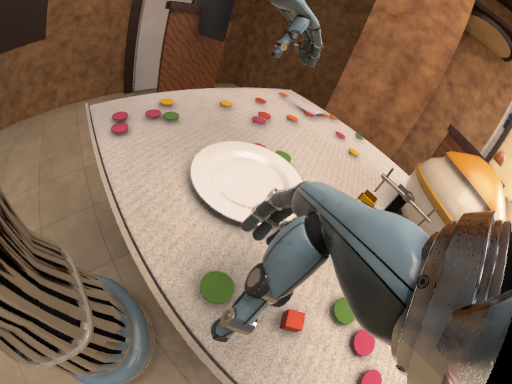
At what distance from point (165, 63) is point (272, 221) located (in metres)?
1.254

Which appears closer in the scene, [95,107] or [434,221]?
[434,221]

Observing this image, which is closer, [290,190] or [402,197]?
[290,190]

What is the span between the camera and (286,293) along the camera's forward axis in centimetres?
10.9

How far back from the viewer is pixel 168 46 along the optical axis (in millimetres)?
935

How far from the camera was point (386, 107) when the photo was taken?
0.899 m

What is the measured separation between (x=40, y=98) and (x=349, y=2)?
3.861 meters

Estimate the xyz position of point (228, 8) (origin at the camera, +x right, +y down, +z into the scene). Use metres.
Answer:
(-0.141, -0.941, 0.765)

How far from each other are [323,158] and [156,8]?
2.580m

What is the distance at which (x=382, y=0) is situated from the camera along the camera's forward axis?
0.623m

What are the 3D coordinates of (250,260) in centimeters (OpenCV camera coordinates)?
(-0.9, 11.1, 32.3)

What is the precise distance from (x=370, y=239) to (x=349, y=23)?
2.841 meters

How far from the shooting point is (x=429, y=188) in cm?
41.9

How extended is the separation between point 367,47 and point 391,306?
127.1 centimetres

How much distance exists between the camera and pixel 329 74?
2213 millimetres

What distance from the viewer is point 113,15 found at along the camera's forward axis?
1333 millimetres

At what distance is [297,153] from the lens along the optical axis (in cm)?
61.5

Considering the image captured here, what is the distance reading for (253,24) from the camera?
8.606 feet

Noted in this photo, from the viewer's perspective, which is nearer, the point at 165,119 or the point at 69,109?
the point at 165,119

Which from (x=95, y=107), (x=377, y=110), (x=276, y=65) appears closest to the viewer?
(x=95, y=107)

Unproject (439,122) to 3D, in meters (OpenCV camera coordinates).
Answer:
(1.934, -0.733, 1.495)

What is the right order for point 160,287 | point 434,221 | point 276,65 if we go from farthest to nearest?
point 276,65
point 434,221
point 160,287

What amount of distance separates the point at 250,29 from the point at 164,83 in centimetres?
260.5
